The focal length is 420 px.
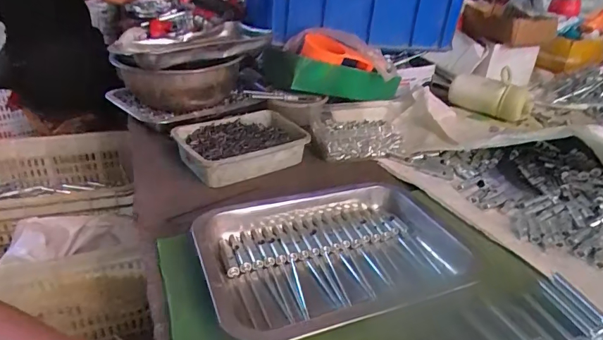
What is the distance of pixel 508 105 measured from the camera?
2.692 feet

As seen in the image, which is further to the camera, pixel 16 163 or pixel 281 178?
pixel 16 163

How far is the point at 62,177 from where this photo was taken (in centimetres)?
141.6

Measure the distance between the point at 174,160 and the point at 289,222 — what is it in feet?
1.03

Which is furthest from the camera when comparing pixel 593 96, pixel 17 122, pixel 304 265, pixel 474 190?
pixel 17 122

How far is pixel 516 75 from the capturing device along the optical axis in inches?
40.21

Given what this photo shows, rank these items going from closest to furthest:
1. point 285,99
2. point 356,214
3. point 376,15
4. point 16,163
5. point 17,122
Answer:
point 356,214 < point 285,99 < point 376,15 < point 16,163 < point 17,122

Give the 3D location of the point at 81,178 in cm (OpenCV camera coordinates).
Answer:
(-74.2, 3.0, 143.1)

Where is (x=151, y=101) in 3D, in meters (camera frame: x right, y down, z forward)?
(-0.260, -0.118, 0.739)

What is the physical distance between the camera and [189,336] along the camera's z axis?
410 millimetres

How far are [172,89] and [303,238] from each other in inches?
14.45

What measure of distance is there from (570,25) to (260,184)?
976mm

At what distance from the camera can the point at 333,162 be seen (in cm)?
65.9

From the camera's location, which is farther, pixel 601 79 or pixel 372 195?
pixel 601 79

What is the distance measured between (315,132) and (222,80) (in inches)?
7.21

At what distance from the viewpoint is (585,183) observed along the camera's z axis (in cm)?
60.5

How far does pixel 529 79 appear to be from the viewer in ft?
3.45

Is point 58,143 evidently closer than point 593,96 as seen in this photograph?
No

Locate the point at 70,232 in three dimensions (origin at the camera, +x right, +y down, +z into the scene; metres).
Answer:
(-0.581, 0.157, 1.067)

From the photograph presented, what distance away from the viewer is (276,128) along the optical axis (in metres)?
0.68

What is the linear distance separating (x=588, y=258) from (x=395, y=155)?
0.930 feet

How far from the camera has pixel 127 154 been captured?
1.44m

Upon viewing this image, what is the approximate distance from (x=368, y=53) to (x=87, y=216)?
0.82 meters
